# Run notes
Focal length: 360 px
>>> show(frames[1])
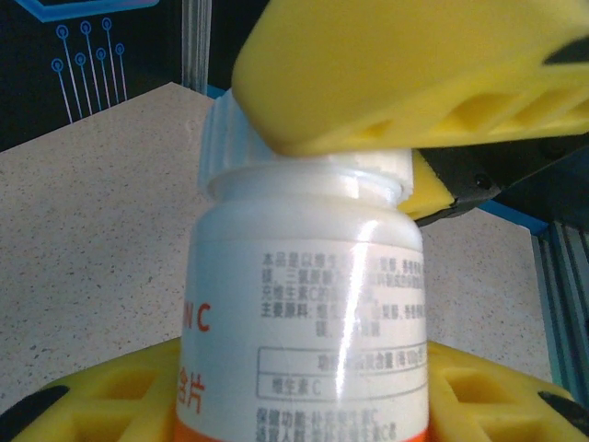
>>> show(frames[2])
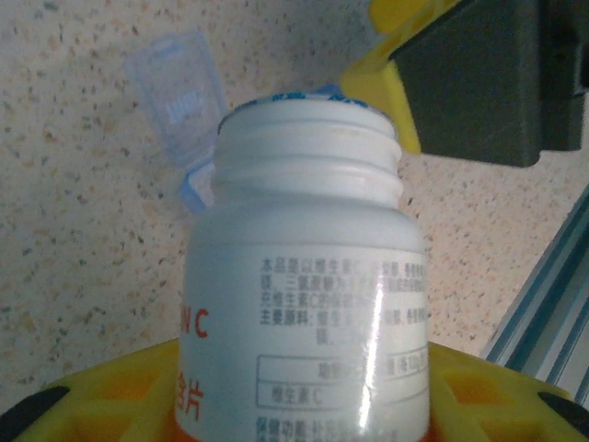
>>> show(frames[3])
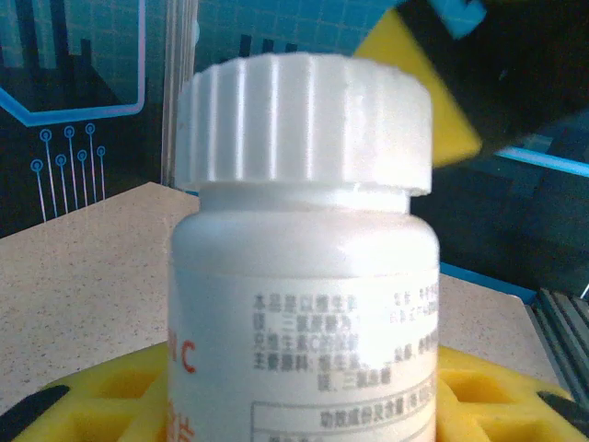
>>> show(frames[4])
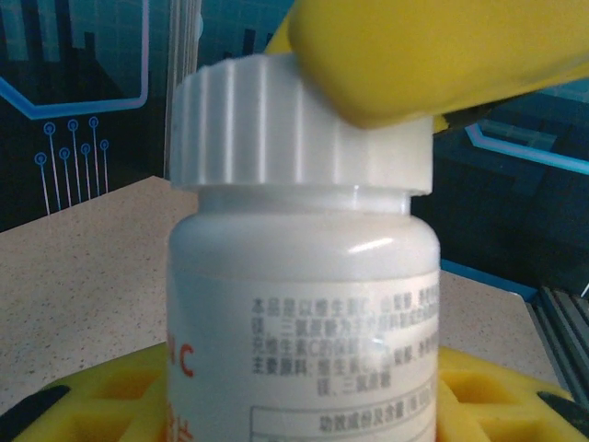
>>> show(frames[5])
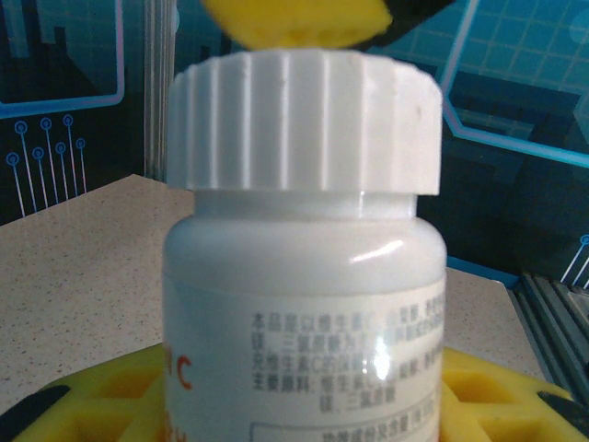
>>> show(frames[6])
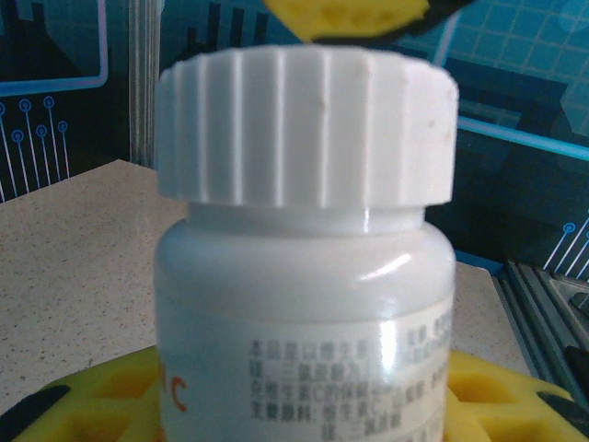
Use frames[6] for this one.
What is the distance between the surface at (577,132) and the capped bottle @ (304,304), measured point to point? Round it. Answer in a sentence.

Taking depth into account, the surface at (577,132) and the capped bottle @ (304,304) are 0.66 m apart.

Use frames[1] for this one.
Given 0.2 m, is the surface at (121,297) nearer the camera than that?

Nope

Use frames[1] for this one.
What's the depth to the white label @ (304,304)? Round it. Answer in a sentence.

The camera's distance to the white label @ (304,304) comes out to 0.05 m.

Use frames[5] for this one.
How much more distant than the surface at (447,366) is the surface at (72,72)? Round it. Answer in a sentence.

How much farther the surface at (72,72) is than the surface at (447,366) from the camera: 0.44 m.

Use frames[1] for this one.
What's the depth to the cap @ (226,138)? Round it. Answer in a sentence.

By my estimate, the cap @ (226,138) is 0.06 m from the camera.

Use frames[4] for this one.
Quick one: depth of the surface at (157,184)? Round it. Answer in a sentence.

The distance from the camera to the surface at (157,184) is 0.69 m.

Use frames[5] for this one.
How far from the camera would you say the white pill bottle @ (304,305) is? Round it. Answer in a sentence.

Relative to the camera, the white pill bottle @ (304,305) sits at a depth of 0.05 m.

